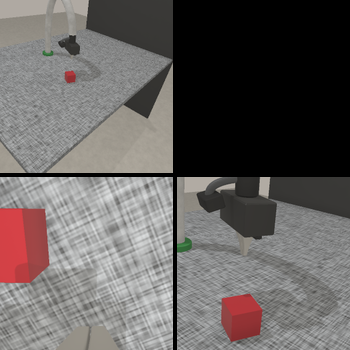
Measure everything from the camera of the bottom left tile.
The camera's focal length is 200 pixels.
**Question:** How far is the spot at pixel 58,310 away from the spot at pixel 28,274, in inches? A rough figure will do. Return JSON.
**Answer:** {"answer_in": 3}

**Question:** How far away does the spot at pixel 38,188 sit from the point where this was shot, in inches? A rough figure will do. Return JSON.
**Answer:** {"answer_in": 8}

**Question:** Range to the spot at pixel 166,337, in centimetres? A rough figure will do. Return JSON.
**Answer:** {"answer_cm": 23}

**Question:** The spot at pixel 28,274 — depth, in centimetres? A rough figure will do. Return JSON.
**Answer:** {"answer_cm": 17}

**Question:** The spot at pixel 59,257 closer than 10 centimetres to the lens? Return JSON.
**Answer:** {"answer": false}

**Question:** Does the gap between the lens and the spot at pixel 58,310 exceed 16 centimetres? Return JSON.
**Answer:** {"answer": true}

